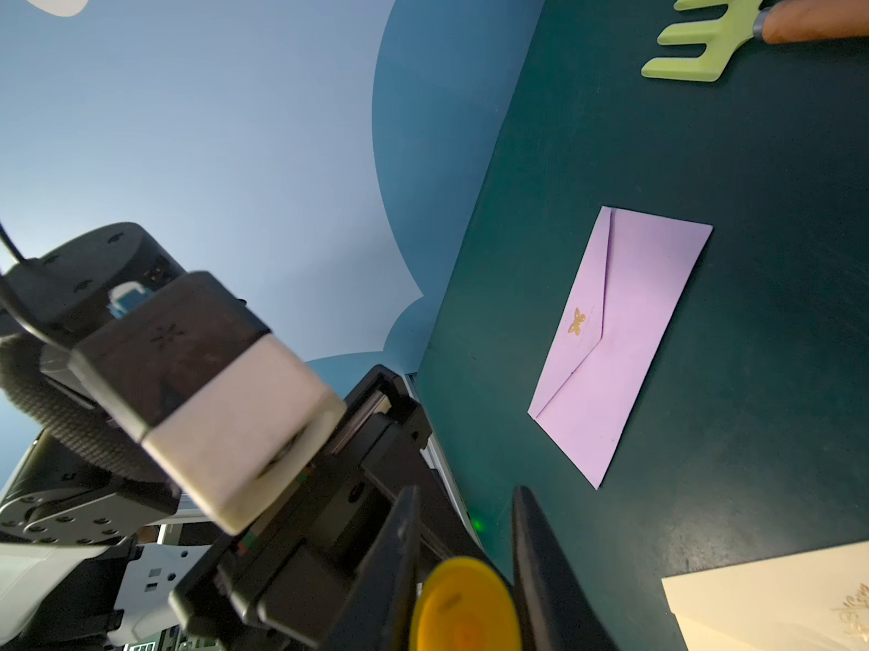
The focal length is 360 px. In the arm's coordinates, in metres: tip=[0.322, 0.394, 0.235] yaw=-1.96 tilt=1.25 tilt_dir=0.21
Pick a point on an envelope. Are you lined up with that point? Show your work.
Envelope: at (751, 597)
Spot straight below the gripper: (818, 503)
Offset right in the image ≈ -0.047 m
Offset up in the image ≈ -0.047 m
Image right, in the arm's axes = (cos(yaw), sin(yaw)) = (cos(-1.96), sin(-1.96)) = (-0.379, -0.925)
Image up, in the arm's axes = (-sin(yaw), cos(yaw)) = (0.925, -0.379)
Move = offset right × image right + offset up × image up = -0.047 × (-0.379, -0.925) + (-0.047) × (0.925, -0.379) = (-0.026, 0.061) m
Target = tip + move = (0.322, 0.394) + (-0.026, 0.061) = (0.296, 0.455) m
Distance to move = √((-0.026)² + 0.061²) = 0.066 m
Lined up (within 0.02 m)? 0.066 ≥ 0.02, so no
